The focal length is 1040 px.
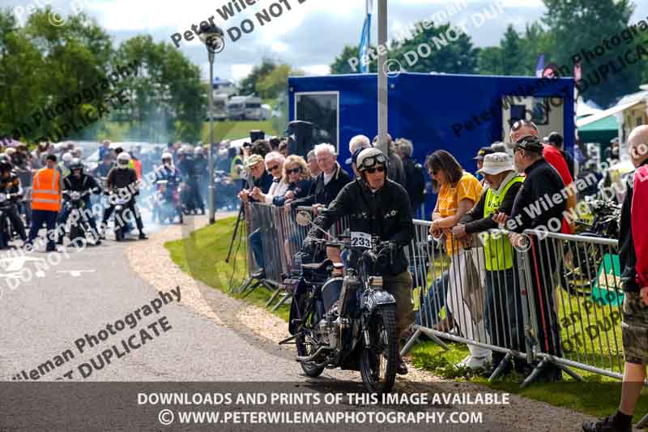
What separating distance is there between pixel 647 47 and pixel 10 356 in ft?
249

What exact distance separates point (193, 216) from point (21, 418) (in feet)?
80.3

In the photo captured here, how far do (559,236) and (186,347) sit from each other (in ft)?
13.1

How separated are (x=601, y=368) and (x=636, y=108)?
29000 millimetres

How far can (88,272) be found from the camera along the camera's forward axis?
678 inches

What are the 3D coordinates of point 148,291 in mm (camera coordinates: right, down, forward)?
(-2460, 1057, 14539)

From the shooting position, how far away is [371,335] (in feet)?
25.1

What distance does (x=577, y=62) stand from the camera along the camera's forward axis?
83.3 ft

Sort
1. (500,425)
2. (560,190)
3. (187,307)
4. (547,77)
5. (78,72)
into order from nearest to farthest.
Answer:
(500,425) → (560,190) → (187,307) → (547,77) → (78,72)

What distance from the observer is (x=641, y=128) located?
6223mm

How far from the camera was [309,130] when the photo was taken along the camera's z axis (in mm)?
16250

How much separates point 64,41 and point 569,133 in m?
54.8

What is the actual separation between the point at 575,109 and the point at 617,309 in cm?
1194

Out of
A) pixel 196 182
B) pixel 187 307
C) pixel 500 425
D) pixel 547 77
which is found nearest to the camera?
pixel 500 425

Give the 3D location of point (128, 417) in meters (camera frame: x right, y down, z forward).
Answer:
(-1.31, 1.35, 6.94)

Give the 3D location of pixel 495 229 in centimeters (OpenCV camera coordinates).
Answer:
(138, 11, 833)

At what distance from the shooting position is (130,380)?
27.2 feet

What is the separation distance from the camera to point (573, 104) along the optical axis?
1866cm

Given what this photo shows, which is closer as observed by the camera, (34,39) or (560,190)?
(560,190)

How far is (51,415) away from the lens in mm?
7020

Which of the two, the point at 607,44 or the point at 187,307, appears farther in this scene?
the point at 607,44

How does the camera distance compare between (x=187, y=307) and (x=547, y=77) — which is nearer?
(x=187, y=307)

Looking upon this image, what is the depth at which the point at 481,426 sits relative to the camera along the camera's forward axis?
6684 millimetres
